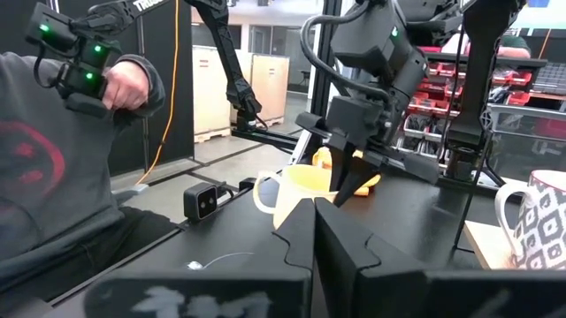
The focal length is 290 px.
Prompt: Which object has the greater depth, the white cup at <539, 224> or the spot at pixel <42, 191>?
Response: the spot at pixel <42, 191>

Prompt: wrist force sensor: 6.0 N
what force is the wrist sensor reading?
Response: 6.0 N

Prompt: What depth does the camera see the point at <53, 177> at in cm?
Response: about 57.5 cm

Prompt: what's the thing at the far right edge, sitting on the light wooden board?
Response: a patterned mug

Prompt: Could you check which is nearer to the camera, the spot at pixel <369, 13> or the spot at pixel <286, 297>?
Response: the spot at pixel <286, 297>

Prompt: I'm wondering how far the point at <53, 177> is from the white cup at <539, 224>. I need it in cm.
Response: about 78.1 cm

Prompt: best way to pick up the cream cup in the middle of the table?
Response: Grip it gently by the handle or rim and keep it upright.

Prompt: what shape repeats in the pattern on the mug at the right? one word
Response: diamonds

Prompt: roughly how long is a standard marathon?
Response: about 42 km

